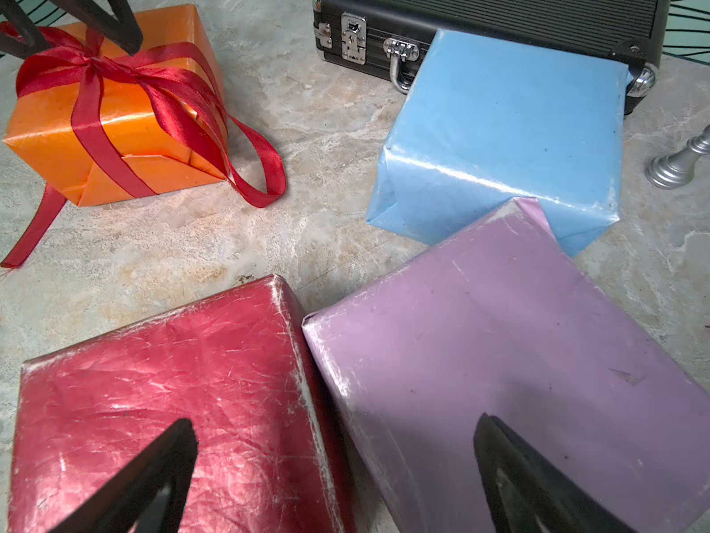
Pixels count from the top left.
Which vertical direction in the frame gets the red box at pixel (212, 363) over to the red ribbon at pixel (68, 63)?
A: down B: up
B
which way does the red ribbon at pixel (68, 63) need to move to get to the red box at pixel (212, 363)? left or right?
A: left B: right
B
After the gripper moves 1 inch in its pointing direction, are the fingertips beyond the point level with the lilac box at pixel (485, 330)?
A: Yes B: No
B
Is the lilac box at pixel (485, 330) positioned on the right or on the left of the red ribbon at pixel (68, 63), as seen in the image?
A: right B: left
A
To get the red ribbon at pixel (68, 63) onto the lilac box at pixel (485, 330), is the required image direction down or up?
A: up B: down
B
